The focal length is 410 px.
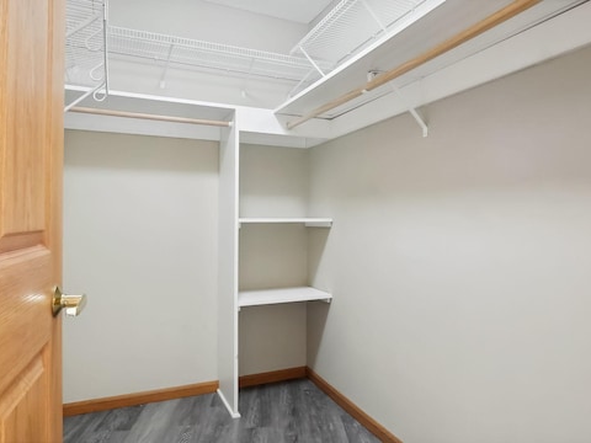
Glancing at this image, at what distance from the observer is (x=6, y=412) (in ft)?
2.34

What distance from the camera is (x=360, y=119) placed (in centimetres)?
239

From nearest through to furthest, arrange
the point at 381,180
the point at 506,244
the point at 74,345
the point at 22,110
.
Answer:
the point at 22,110 → the point at 506,244 → the point at 381,180 → the point at 74,345

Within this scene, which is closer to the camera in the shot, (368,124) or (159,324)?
(368,124)

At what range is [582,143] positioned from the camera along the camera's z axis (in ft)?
3.97

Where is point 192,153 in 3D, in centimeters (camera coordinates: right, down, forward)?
(-71, -48, 291)

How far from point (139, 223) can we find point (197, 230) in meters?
0.37

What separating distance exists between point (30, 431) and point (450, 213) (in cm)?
158

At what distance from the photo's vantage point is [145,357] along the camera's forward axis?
2.84 m

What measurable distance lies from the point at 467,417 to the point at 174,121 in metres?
2.14

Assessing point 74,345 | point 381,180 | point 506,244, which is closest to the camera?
point 506,244

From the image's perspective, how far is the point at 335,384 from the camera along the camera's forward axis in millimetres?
2766

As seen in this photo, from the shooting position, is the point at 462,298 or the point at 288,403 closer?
the point at 462,298

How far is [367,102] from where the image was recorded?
2.30 m

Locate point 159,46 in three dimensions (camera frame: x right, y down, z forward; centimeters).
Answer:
(-85, -111, 265)

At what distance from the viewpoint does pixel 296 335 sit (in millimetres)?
3213

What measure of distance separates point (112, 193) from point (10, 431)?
2198 millimetres

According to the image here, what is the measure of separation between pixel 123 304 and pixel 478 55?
253 cm

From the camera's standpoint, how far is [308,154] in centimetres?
319

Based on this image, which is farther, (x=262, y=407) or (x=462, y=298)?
(x=262, y=407)

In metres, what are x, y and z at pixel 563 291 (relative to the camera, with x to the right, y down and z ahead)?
(0.88, 0.23, 1.27)

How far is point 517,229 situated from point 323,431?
1661 millimetres

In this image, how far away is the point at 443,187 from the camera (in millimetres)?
1799
